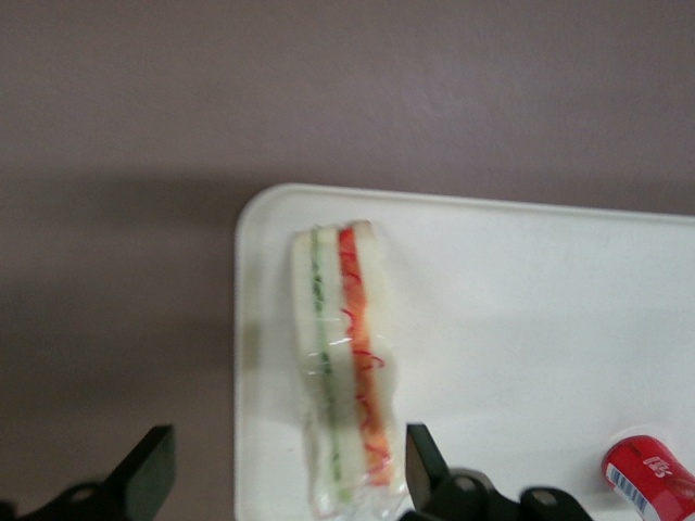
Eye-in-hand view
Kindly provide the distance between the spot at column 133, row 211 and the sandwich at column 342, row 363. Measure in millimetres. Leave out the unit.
155
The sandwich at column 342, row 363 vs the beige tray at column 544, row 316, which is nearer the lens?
sandwich
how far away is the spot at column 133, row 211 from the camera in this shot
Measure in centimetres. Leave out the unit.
25
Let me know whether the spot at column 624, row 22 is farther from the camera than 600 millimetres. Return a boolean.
false
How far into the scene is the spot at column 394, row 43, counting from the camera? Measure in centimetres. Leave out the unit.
24
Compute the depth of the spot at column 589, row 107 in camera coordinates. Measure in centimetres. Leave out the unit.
26
